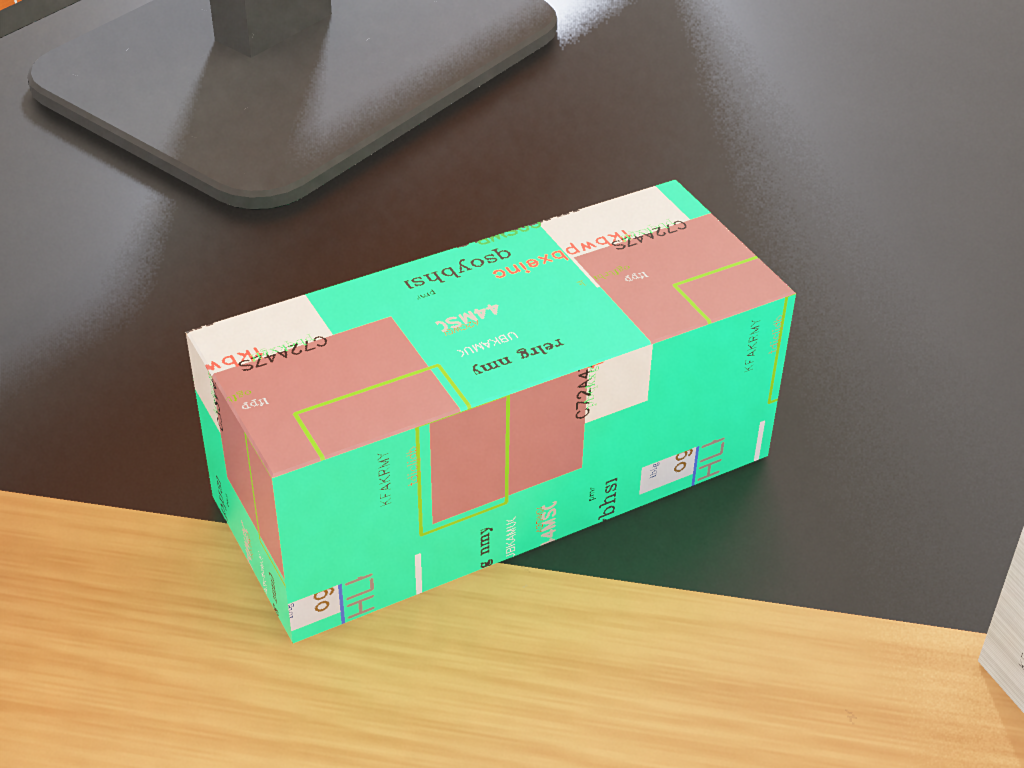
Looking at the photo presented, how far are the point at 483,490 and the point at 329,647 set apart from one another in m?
0.070

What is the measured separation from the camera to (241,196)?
0.663m

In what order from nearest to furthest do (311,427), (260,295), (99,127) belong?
(311,427)
(260,295)
(99,127)

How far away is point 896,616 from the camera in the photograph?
1.667ft

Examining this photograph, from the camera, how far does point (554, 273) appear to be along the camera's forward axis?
1.692 ft

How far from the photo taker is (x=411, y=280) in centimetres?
51.2

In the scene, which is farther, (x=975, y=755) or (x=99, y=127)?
(x=99, y=127)

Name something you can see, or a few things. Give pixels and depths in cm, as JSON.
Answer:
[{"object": "box", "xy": [486, 400], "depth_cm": 47.0}]

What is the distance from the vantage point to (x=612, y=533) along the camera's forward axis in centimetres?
53.3

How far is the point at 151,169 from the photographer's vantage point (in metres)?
0.691

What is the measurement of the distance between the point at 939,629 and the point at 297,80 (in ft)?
1.292

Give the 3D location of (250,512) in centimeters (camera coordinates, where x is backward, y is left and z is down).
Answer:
(-49.0, 8.2, 4.0)

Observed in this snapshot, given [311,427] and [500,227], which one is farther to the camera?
[500,227]

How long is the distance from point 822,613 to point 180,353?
0.260 metres

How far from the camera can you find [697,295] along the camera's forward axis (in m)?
0.508

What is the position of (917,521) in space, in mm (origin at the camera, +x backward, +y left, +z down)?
(-540, -140, 47)

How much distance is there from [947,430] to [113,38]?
17.16 inches

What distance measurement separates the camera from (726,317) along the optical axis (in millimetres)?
501
